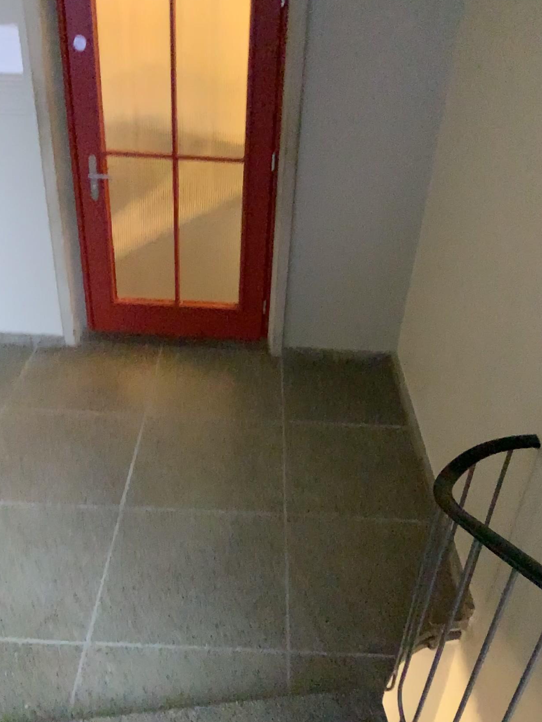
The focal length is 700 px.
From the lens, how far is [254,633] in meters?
2.55

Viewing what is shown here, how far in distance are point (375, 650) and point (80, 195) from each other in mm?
2763

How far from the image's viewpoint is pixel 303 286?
3.96m

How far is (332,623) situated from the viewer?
2.60 metres

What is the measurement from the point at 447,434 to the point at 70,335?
7.42 ft

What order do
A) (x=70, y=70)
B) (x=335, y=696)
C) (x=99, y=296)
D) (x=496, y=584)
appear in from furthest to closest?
1. (x=99, y=296)
2. (x=70, y=70)
3. (x=496, y=584)
4. (x=335, y=696)

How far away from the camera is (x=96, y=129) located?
3.66m

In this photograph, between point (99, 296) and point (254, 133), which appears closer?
point (254, 133)

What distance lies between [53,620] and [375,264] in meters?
2.43

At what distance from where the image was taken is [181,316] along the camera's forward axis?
423cm

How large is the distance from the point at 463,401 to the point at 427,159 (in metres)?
1.38

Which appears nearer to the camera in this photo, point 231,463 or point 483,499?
point 483,499

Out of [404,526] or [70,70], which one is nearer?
[404,526]

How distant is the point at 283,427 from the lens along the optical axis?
362cm

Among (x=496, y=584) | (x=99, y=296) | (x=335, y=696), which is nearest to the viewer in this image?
(x=335, y=696)

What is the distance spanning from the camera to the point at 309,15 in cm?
325

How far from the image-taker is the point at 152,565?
9.20 ft

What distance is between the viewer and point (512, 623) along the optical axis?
2.28 m

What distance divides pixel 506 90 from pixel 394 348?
73.4 inches

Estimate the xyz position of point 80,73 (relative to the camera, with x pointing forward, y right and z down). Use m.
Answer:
(3.50, -0.95, -1.44)

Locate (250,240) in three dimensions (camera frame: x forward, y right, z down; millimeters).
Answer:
(4016, -117, -690)

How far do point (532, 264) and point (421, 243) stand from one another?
1510 mm

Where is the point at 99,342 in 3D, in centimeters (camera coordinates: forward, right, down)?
(420, -103, -11)
